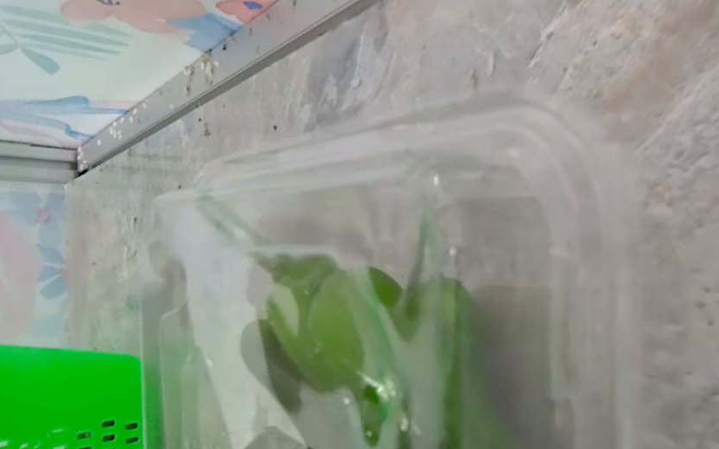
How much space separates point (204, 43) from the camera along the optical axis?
0.353 metres

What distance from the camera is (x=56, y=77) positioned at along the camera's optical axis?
16.98 inches

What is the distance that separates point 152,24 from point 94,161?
0.851ft

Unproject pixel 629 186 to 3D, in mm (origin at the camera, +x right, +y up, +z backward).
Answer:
(62, 8, -125)

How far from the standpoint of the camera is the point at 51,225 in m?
0.672

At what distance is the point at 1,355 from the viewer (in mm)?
355

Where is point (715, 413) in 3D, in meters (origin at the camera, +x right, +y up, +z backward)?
(0.073, -0.037, -0.107)

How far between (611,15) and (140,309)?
1.159 ft

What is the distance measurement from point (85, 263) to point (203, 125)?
259 millimetres

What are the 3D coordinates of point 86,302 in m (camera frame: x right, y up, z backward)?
(-0.214, -0.062, -0.535)

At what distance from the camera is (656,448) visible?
11.7 cm

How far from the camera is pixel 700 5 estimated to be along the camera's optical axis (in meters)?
0.113

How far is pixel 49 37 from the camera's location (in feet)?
1.200

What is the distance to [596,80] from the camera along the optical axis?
0.134 metres

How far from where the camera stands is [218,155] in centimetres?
32.2

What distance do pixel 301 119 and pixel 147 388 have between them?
22.1cm

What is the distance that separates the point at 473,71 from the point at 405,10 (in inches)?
1.64
